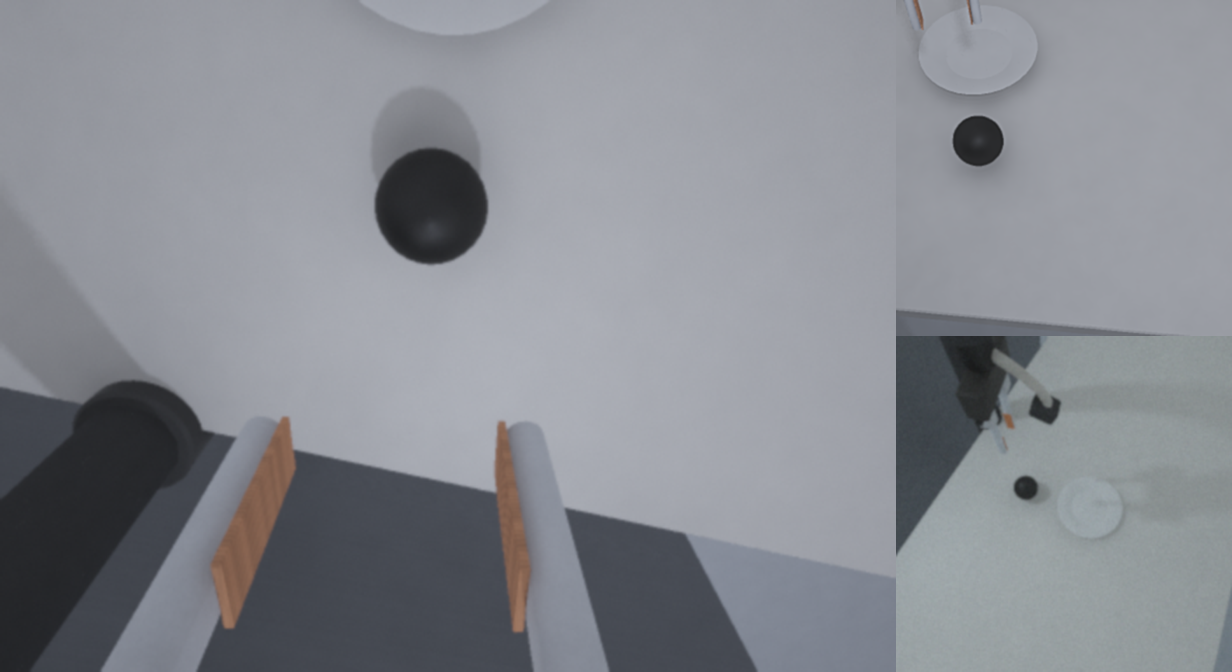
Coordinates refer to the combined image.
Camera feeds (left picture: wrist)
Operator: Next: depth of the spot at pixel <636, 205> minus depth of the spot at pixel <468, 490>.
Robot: approximately -0.543 meters
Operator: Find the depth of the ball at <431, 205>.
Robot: approximately 0.289 meters
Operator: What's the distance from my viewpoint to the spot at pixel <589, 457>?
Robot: approximately 0.436 meters
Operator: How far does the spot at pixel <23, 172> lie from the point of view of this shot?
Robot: approximately 0.347 meters
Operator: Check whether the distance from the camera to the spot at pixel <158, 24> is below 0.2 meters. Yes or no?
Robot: no
